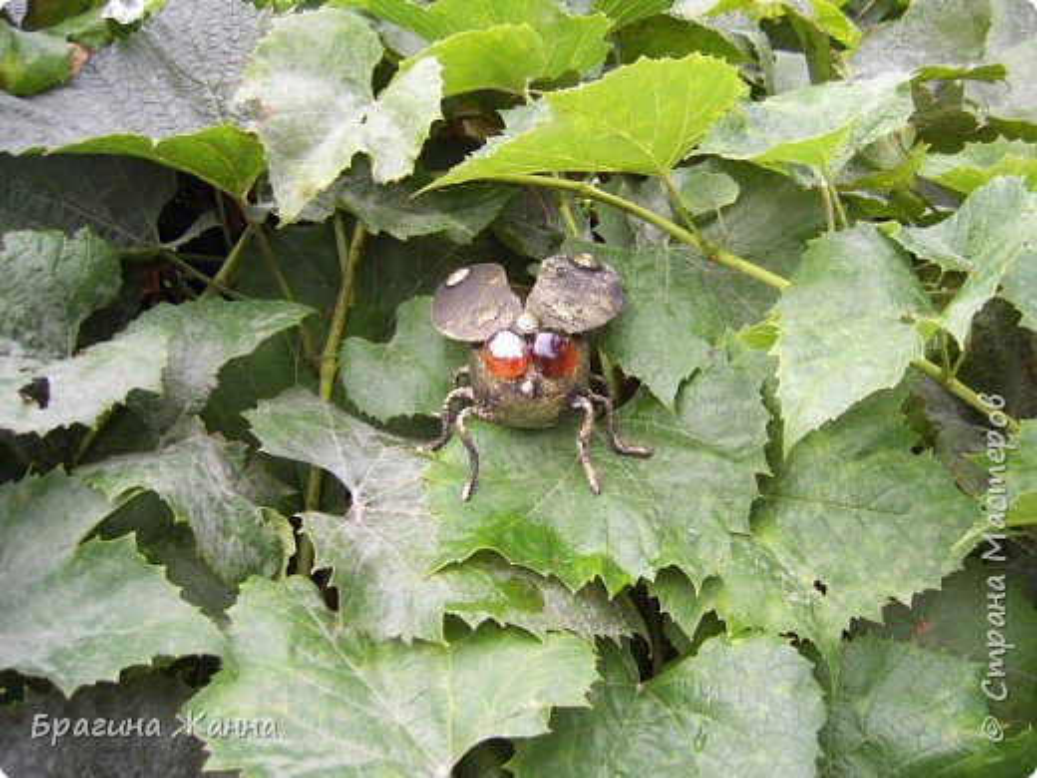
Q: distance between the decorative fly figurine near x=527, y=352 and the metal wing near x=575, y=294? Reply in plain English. Measured in 3D, the distance from the decorative fly figurine near x=527, y=352 to the metal wing near x=575, y=294 is 3 cm.
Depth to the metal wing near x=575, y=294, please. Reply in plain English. Relative to the camera, the metal wing near x=575, y=294 sits at a depth of 54 cm.
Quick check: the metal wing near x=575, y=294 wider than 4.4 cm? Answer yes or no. No.
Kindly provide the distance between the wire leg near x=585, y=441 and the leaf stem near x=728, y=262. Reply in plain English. Between the wire leg near x=585, y=441 and the leaf stem near x=728, y=262, the distance is 9 cm.
